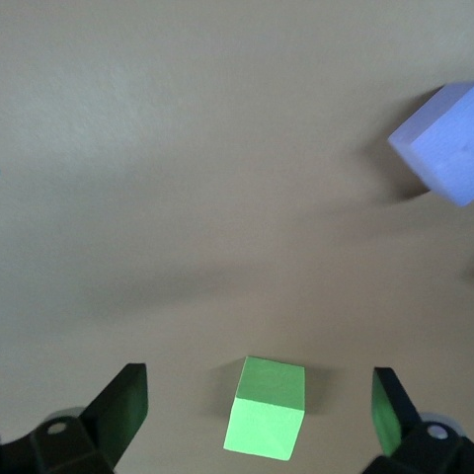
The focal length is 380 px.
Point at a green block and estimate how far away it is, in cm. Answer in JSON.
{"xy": [269, 404], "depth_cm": 32.3}
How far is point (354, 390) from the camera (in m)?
0.389
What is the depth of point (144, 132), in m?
0.305
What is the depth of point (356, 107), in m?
0.294
